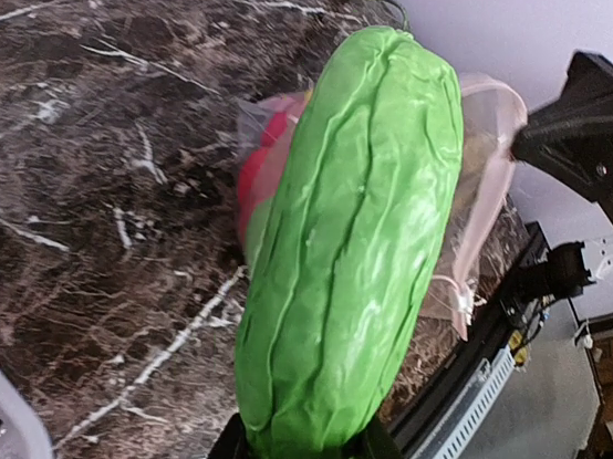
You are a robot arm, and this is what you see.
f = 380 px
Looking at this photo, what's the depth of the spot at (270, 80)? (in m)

The depth is 0.458 m.

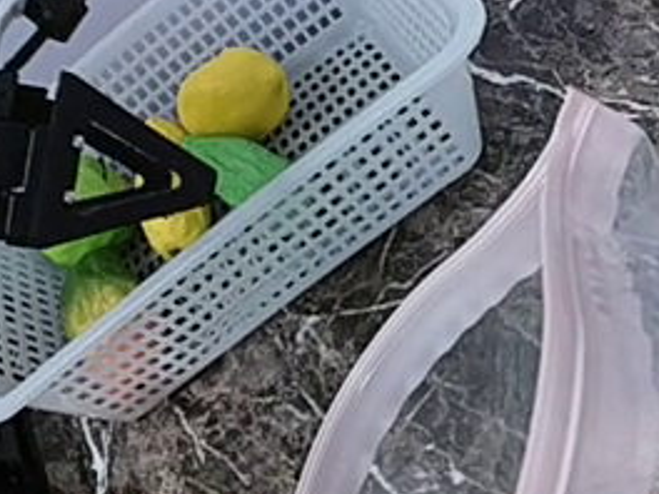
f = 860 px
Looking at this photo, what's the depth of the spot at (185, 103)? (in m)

The depth is 0.569 m.

